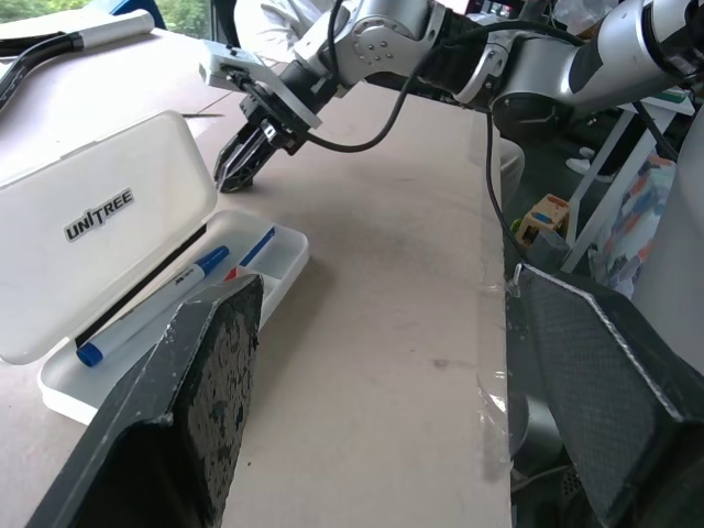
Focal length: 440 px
[request] Which of the spot at pixel (553, 339) and the spot at pixel (633, 482) is the camera farther from?
[reply] the spot at pixel (553, 339)
[request] I'd like the distance from the camera to the spot at pixel (222, 399). Give it in mm.
[reply] roughly 73 mm
[request] Tell me the distance from the viewpoint to the spot at pixel (52, 171). Give it in mm.
[reply] roughly 239 mm
[request] The spot at pixel (553, 339) and the spot at pixel (627, 44): distance? Give it in mm.
[reply] roughly 280 mm
[request] Tell me if the spot at pixel (627, 44) is nearer to the camera than 100 mm. Reply YES or NO.
[reply] NO
[request] please estimate depth for the spot at pixel (606, 413)
Give it in mm.
[reply] roughly 70 mm
[request] The spot at pixel (222, 399) is how far from the spot at pixel (606, 413)? Give it in mm.
[reply] roughly 64 mm
[request] How much distance separates the camera from the spot at pixel (239, 288)? Give it in mm.
[reply] roughly 88 mm
